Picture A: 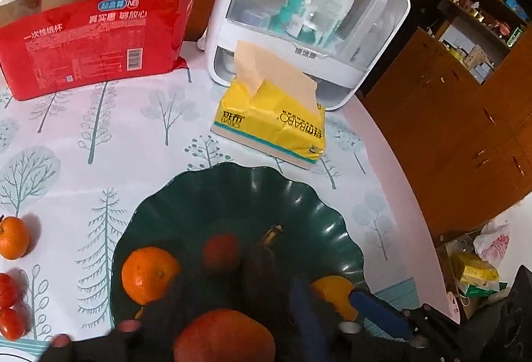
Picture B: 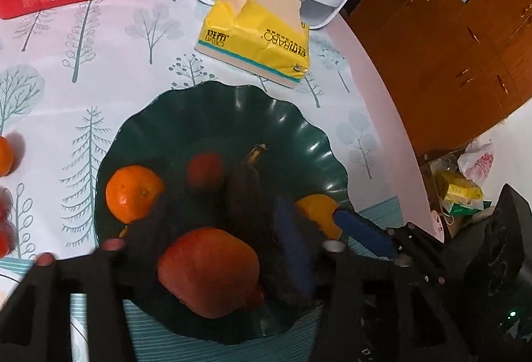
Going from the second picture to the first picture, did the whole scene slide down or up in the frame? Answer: down
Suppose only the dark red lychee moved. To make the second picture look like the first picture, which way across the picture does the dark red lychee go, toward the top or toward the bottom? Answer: toward the bottom
